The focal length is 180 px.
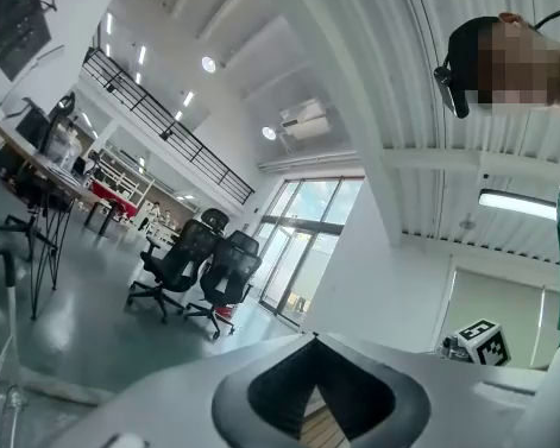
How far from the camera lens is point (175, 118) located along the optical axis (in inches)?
210.71

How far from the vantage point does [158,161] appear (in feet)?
17.257

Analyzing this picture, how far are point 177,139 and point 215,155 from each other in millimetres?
1397

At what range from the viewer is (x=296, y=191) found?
633.5 cm

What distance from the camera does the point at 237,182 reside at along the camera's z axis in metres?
7.109

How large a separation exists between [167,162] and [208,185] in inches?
60.90

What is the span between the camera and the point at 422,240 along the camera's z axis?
2.591 m

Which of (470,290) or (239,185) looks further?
(239,185)

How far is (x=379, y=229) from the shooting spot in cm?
333.2

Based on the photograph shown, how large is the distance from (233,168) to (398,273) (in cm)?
648.4

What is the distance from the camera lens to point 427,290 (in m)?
2.181

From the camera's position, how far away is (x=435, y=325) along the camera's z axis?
182.5 centimetres

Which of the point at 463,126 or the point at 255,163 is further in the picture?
the point at 255,163

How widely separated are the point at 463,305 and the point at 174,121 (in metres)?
8.689

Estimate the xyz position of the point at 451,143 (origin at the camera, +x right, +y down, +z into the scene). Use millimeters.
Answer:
(1541, -833, 1173)

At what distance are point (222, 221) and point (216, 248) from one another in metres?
0.292

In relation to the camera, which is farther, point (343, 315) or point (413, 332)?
point (343, 315)

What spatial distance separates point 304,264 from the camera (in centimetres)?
447.0

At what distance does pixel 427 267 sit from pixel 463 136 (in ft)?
7.373

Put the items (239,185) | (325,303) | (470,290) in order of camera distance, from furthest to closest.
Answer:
(239,185)
(325,303)
(470,290)

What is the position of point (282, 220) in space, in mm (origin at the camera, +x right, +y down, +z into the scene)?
(71, -120, 5903)

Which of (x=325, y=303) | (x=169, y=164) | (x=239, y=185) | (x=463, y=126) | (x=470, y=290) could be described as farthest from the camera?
(x=239, y=185)

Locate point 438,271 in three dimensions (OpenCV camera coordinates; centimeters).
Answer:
(261.0, 74.2, 221.0)
